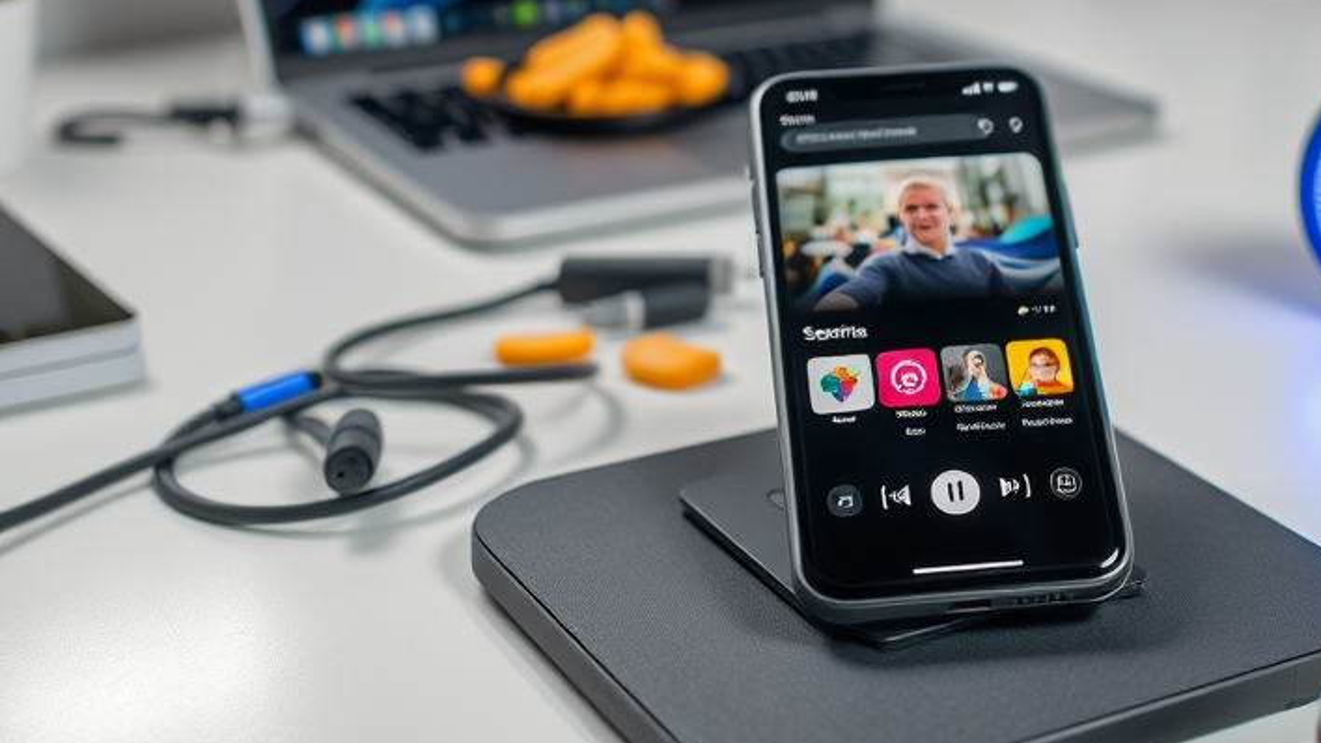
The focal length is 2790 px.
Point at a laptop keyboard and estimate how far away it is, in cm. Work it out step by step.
Position in the image: (486, 122)
Endpoints: (361, 111), (872, 45)
Apparent size = √((872 − 361)² + (111 − 45)²) = 515 px
Physical size ≈ 19.0 cm
Depth = focal length × physical size ÷ apparent size = 2790 × 19.0 ÷ 515 = 102.9 cm
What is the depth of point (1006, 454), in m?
0.721
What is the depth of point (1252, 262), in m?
0.949
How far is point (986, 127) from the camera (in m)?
0.765
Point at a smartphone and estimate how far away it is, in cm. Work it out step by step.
Position in the image: (931, 348)
Endpoints: (881, 71), (980, 611)
Apparent size = √((980 − 881)² + (611 − 71)²) = 549 px
Physical size ≈ 14.4 cm
Depth = focal length × physical size ÷ apparent size = 2790 × 14.4 ÷ 549 = 73.2 cm
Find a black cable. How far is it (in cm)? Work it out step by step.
Position in the image: (368, 497)
Endpoints: (176, 512), (521, 420)
Apparent size = √((521 − 176)² + (512 − 420)²) = 357 px
Physical size ≈ 9.8 cm
Depth = focal length × physical size ÷ apparent size = 2790 × 9.8 ÷ 357 = 76.6 cm
